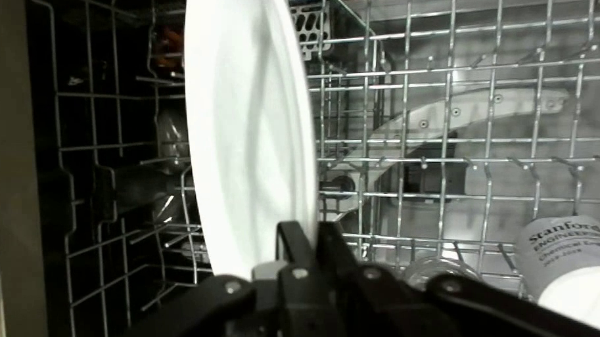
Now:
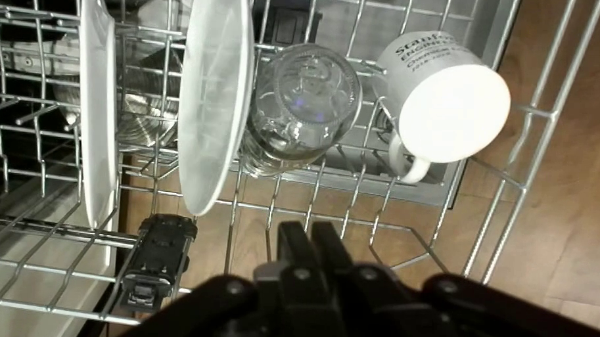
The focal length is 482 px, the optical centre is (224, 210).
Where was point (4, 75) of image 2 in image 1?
[196, 269]
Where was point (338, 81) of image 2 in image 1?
hidden
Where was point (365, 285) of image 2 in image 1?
on the gripper
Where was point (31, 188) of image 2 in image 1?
out of view
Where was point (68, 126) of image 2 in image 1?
hidden
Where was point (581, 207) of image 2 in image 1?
out of view
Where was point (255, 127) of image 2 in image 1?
hidden
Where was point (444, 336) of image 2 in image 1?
on the gripper
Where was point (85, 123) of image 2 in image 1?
out of view
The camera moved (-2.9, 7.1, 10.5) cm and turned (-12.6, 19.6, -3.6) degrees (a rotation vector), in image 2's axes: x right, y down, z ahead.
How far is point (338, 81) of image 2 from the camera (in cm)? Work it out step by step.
Same point in image 1: hidden, so can't triangulate
Depth by eye: about 34.3 cm
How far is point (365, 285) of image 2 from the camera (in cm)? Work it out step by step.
Same point in image 1: it moves with the camera, so can't triangulate
Depth by eye: about 12.4 cm
